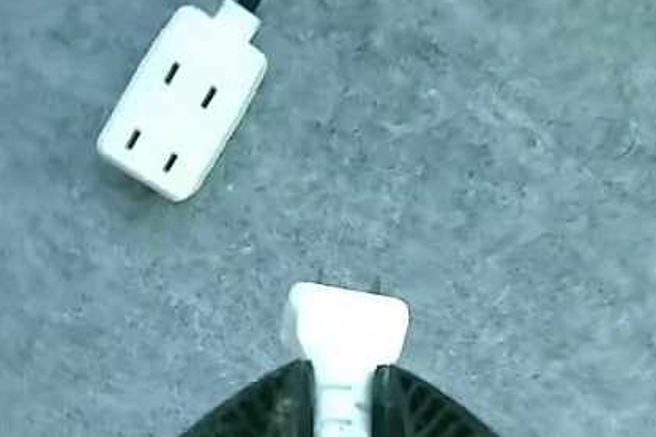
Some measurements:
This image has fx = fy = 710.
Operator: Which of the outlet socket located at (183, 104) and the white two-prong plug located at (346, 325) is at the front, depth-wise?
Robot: white two-prong plug
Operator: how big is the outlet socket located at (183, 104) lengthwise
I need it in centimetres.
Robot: 5.8
